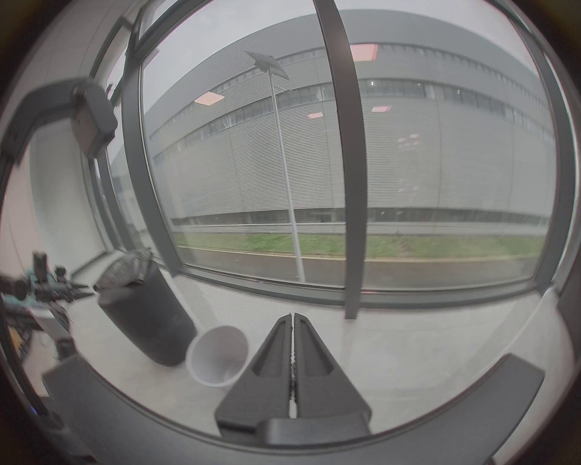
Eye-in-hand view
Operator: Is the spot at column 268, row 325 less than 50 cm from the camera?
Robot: no
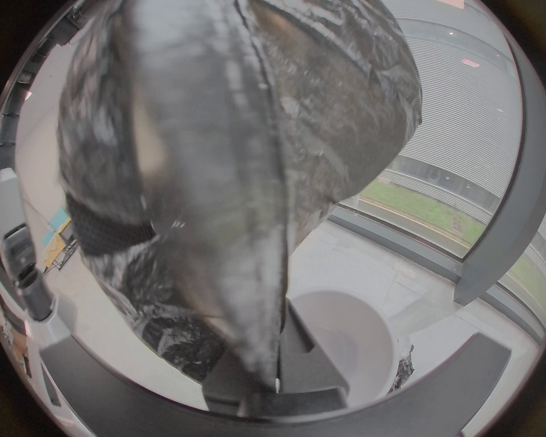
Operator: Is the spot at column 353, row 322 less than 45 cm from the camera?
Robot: yes
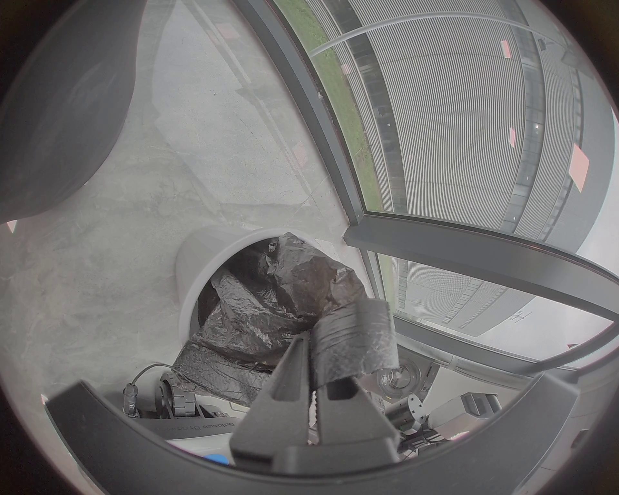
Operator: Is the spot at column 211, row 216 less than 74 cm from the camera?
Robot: yes
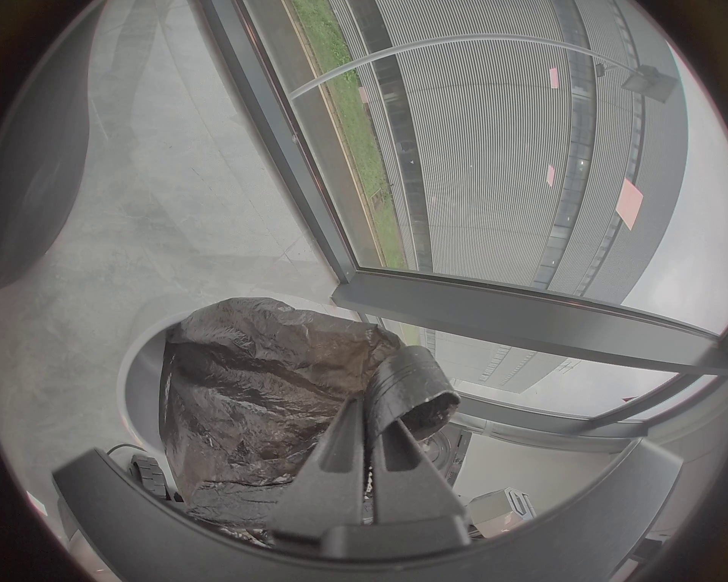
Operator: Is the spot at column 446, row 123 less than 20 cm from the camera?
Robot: no
